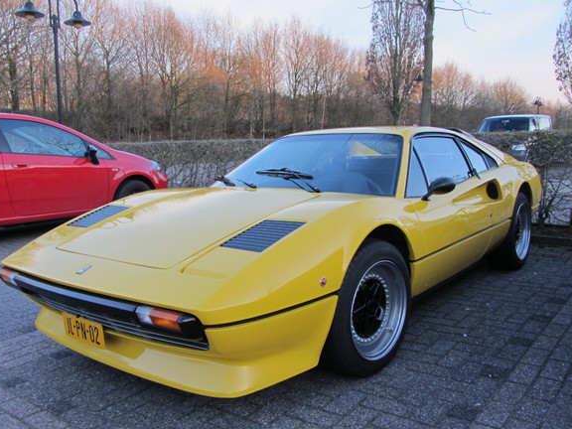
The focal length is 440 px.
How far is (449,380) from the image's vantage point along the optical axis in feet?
7.22

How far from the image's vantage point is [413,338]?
2.72 m

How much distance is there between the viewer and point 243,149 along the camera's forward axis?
358 inches

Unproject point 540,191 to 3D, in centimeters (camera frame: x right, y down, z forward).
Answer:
(267, -24, 463)

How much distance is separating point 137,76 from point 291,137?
97.5 feet

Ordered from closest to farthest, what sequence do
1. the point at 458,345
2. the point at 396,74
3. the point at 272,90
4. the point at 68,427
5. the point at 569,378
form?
the point at 68,427
the point at 569,378
the point at 458,345
the point at 396,74
the point at 272,90

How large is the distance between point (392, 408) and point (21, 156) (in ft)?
16.2

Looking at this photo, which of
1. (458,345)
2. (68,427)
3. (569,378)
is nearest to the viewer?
(68,427)

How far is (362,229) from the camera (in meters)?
2.16

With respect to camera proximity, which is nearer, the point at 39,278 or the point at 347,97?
the point at 39,278

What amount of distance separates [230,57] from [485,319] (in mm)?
35459

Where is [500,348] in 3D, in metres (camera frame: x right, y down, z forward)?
(1.25, 0.78, 2.57)

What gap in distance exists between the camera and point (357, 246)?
2.08m

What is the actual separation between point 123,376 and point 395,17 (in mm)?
24305

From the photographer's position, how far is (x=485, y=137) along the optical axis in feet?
20.3

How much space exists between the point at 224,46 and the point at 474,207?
34.7 m

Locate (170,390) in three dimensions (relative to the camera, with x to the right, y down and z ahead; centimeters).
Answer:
(-57, 86, 212)

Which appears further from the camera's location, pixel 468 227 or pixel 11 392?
pixel 468 227

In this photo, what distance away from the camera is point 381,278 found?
237cm

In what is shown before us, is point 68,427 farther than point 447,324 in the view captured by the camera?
No

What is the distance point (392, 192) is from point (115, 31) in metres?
28.4

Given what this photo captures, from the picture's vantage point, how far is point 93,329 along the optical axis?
6.31 ft

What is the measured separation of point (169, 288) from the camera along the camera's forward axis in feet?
5.57
